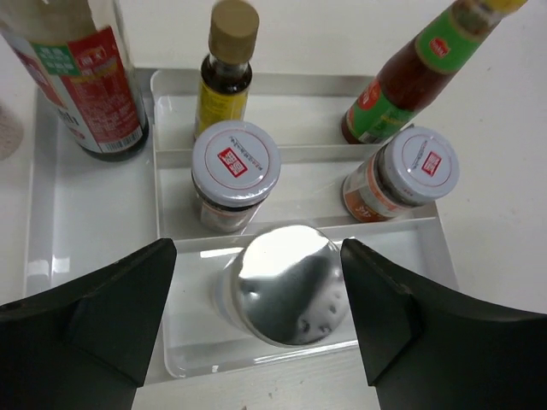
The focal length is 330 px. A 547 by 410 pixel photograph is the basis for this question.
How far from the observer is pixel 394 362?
87mm

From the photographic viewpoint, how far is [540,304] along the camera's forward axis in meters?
0.363

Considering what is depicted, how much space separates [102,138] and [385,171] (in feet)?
0.736

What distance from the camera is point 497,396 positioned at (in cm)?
5.3

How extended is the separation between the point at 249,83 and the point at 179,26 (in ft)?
0.614

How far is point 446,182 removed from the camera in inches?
10.26

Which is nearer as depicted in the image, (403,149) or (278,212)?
(403,149)

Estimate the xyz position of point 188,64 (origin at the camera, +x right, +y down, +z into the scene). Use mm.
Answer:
(-84, -155, 353)

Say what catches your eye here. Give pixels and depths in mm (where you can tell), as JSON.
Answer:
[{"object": "white divided tray", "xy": [77, 222], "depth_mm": 284}, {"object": "red sauce bottle", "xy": [410, 73], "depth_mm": 260}, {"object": "tall clear red-labelled bottle", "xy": [85, 77]}, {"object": "silver-lidded shaker", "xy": [286, 286]}, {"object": "small yellow bottle", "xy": [224, 77], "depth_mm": 223}]

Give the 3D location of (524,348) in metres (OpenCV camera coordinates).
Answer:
(0.036, 0.019, 0.046)

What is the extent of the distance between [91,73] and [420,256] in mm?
328

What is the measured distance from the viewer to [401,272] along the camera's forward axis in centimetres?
10.0

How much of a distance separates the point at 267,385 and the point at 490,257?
279 millimetres

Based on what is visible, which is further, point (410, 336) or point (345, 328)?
point (345, 328)

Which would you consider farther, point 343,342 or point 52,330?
point 343,342

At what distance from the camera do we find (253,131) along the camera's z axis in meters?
0.234

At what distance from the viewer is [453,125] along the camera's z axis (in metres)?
0.408

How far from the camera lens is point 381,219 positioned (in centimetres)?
31.7
